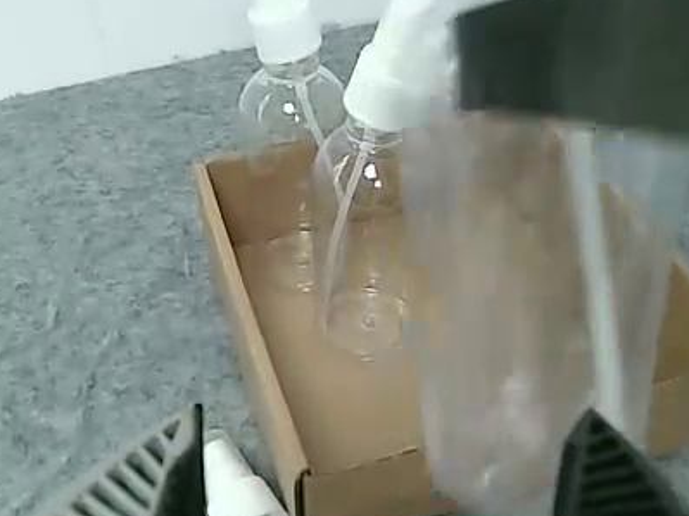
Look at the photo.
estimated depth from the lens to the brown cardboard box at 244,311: 26.4 centimetres.
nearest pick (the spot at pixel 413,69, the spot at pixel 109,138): The spot at pixel 413,69.
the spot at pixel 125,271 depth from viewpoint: 34.9 centimetres.
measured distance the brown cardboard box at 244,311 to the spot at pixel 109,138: 20.5 centimetres.
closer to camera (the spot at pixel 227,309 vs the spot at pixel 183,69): The spot at pixel 227,309.
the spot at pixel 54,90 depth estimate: 45.9 centimetres.
